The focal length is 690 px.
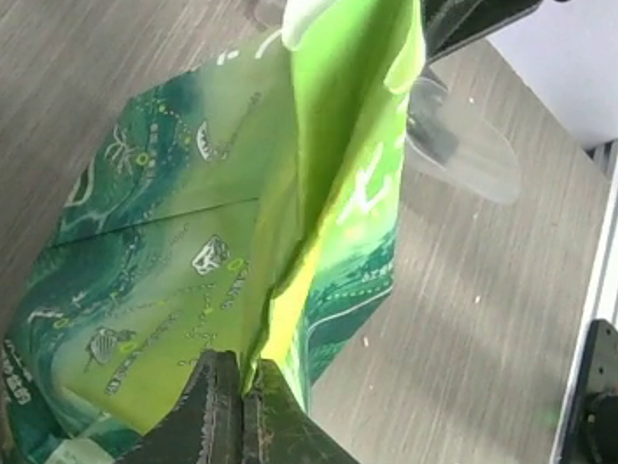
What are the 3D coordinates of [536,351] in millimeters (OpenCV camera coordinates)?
(187, 99, 575)

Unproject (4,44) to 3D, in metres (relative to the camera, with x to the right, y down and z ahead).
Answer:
(-0.159, -0.098, 0.353)

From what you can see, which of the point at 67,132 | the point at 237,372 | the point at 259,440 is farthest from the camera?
the point at 67,132

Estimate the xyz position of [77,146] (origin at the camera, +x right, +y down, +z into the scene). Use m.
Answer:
(-0.124, -0.046, 0.365)

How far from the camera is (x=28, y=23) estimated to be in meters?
0.36

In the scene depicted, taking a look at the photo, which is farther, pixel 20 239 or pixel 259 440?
pixel 20 239

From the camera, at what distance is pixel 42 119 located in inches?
14.01

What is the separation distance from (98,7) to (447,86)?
29.6 cm

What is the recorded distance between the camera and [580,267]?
2.112 feet

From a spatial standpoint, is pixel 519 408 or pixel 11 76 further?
pixel 519 408

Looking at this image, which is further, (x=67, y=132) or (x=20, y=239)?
(x=67, y=132)

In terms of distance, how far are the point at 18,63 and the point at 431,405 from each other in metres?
0.34

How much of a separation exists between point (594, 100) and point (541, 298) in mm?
244

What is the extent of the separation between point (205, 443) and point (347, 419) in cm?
36.2

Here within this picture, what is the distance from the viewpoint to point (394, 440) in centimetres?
45.8

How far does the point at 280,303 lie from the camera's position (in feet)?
0.43

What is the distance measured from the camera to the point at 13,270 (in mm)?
328

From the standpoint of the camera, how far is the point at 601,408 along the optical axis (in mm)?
578

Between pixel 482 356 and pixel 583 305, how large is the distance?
0.511ft

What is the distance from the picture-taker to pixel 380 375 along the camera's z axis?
463mm

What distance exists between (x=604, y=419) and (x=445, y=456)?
168 mm

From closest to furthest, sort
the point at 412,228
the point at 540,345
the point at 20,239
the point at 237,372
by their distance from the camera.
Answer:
1. the point at 237,372
2. the point at 20,239
3. the point at 412,228
4. the point at 540,345

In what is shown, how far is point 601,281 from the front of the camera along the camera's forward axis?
66.1 centimetres
